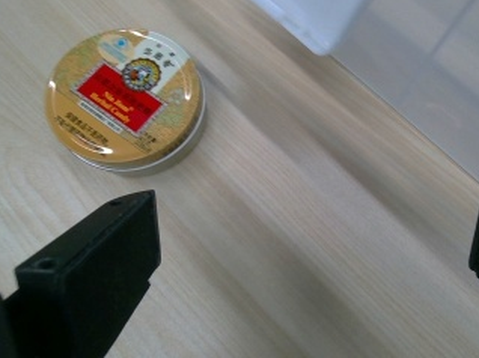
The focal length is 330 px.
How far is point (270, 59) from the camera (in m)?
0.185
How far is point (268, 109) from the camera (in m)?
0.176
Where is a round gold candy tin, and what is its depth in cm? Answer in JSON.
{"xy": [125, 91], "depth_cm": 15.0}
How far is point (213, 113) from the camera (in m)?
0.174
